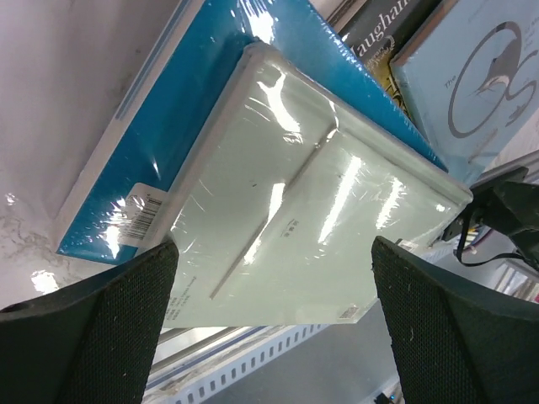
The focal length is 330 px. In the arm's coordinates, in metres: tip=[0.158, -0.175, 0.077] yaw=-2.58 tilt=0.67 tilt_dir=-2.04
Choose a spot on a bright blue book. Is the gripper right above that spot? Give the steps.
Bright blue book: at (133, 166)
Going straight down, the gripper lands at: (250, 226)
Offset right in the picture ≈ -0.043 m
Offset up in the picture ≈ 0.035 m
Picture right, in the arm's axes = (cos(yaw), sin(yaw)) = (cos(-2.58), sin(-2.58)) = (-0.846, -0.533)
Picture up, in the arm's axes = (-sin(yaw), cos(yaw)) = (0.533, -0.846)
Move = offset right × picture right + offset up × picture up = -0.043 × (-0.846, -0.533) + 0.035 × (0.533, -0.846) = (0.055, -0.007) m
Target = tip + move = (0.158, -0.175) + (0.055, -0.007) = (0.213, -0.182) m
Distance to move = √(0.055² + (-0.007)²) = 0.055 m
Lined up (within 0.02 m)? 0.055 ≥ 0.02, so no
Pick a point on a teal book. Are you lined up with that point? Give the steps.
Teal book: at (466, 71)
Going straight down, the gripper lands at: (250, 226)
Offset right in the picture ≈ 0.201 m
Offset up in the picture ≈ 0.049 m
Picture right, in the arm's axes = (cos(yaw), sin(yaw)) = (cos(-2.58), sin(-2.58)) = (-0.846, -0.533)
Picture up, in the arm's axes = (-sin(yaw), cos(yaw)) = (0.533, -0.846)
Move = offset right × picture right + offset up × picture up = 0.201 × (-0.846, -0.533) + 0.049 × (0.533, -0.846) = (-0.144, -0.149) m
Target = tip + move = (0.158, -0.175) + (-0.144, -0.149) = (0.014, -0.324) m
Distance to move = √((-0.144)² + (-0.149)²) = 0.207 m
Lined up (within 0.02 m)? 0.207 ≥ 0.02, so no
